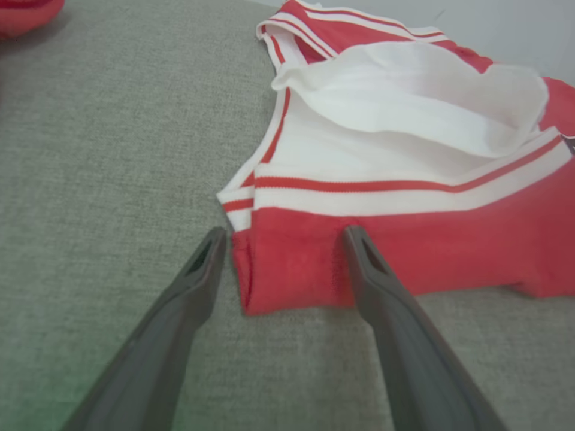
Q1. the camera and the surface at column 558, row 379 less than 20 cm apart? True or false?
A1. True.

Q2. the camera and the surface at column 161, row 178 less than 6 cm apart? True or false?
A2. False.

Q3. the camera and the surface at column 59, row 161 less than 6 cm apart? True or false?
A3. False.

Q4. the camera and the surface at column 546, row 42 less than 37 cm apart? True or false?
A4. False.

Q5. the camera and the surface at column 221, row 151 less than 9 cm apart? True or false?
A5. False.

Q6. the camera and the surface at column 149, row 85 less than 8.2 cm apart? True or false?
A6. False.

